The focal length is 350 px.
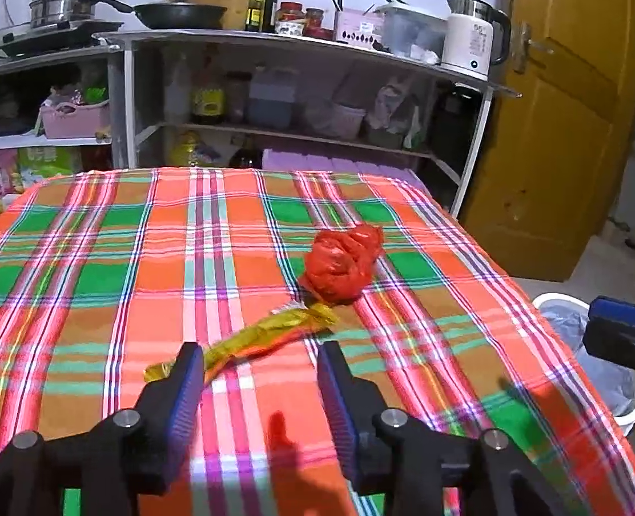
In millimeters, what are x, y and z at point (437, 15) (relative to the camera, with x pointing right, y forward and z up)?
(415, 877, 761)

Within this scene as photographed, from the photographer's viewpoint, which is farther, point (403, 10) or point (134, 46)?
point (403, 10)

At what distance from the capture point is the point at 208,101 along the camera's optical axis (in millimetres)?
1059

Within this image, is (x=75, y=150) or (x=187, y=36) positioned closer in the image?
(x=187, y=36)

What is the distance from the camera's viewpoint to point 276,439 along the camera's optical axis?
17.9 centimetres

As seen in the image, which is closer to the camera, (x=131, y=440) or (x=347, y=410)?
(x=131, y=440)

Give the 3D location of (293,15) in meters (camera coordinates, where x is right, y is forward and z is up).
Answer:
(-0.051, 0.992, 0.829)

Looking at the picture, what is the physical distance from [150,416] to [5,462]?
1.56 inches

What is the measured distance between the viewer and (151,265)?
10.99 inches

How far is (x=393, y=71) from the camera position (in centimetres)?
102.2

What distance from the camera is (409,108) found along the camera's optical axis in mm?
1148

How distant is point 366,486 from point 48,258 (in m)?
0.327

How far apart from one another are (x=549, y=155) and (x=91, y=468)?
1.466 m

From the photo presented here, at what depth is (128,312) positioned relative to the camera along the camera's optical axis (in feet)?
0.753

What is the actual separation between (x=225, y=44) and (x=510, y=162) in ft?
3.481

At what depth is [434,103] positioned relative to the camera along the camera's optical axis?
1239 mm

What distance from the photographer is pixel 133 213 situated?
0.343 m

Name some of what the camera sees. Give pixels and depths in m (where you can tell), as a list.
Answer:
- crumpled red plastic bag (342, 269): 0.262 m
- gold foil wrapper (262, 335): 0.207 m
- plaid-covered table (68, 295): 0.228 m
- wooden door (565, 89)
